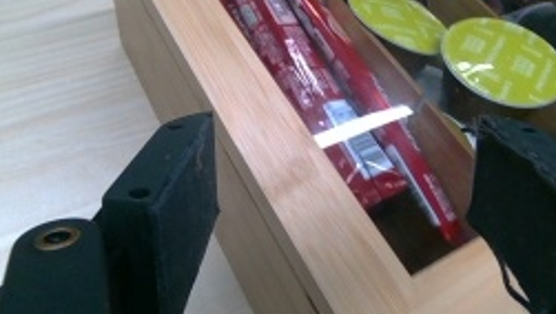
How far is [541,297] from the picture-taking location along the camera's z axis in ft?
0.255

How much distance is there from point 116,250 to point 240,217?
0.101m

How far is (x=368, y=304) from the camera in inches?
4.88

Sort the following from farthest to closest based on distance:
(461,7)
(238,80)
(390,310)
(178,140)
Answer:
(461,7) → (238,80) → (390,310) → (178,140)

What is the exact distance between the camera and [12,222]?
21.7cm

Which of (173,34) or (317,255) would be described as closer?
(317,255)

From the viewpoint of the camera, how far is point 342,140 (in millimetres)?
181

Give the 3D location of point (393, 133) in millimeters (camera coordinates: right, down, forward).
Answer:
(44, -9, 183)

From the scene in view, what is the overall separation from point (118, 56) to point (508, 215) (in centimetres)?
24.3

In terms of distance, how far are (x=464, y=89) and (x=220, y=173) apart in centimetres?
10.2

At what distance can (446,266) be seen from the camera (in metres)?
0.132

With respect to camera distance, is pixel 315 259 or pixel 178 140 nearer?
pixel 178 140

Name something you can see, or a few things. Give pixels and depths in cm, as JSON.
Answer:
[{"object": "box lid", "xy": [364, 124], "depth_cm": 18.4}]

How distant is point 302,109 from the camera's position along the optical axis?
0.616ft

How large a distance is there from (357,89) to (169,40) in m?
0.075

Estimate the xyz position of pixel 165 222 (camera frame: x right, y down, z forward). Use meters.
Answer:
(-0.017, 0.010, 0.073)

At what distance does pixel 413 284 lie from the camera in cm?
12.8

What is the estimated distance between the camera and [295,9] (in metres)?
0.207
